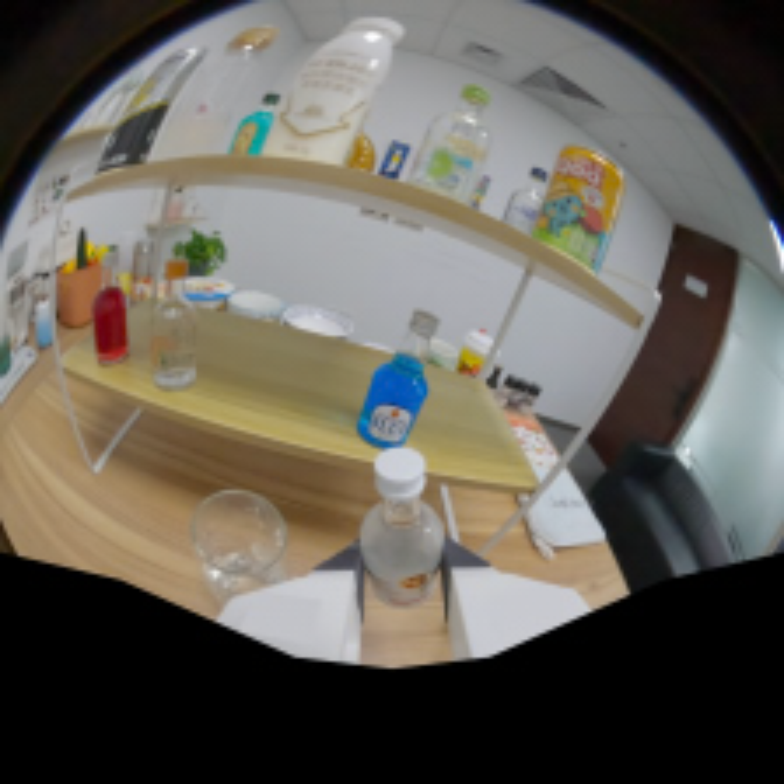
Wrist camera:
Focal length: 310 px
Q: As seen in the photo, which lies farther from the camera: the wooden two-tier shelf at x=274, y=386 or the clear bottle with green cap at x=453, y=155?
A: The wooden two-tier shelf
